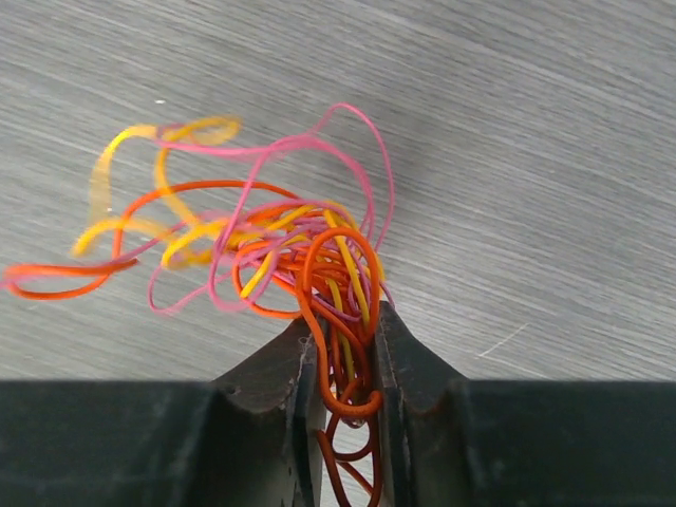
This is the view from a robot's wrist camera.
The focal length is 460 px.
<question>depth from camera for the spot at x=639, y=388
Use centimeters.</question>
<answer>3.4 centimeters.</answer>
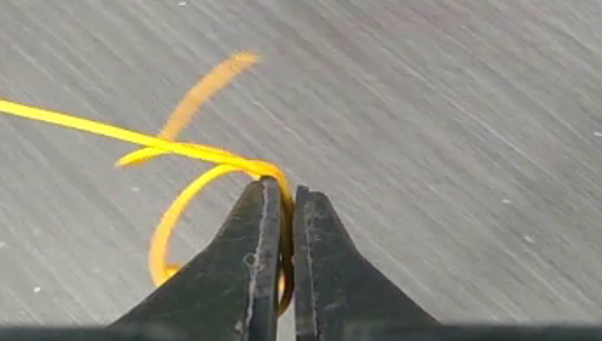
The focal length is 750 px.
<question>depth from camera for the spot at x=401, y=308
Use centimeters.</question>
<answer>8.9 centimeters.</answer>
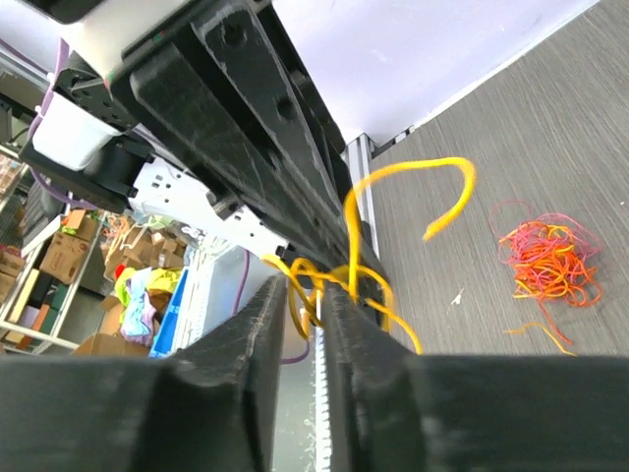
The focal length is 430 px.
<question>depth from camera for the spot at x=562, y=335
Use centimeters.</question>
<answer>39.6 centimeters.</answer>
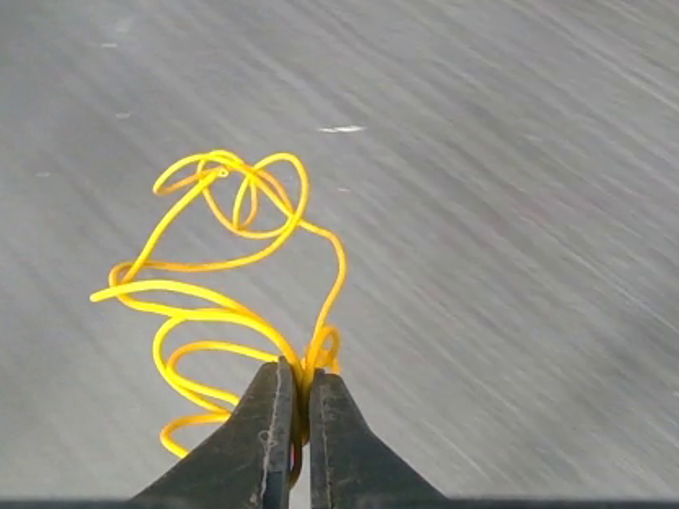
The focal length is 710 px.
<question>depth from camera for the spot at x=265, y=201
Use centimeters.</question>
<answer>44.0 centimeters.</answer>
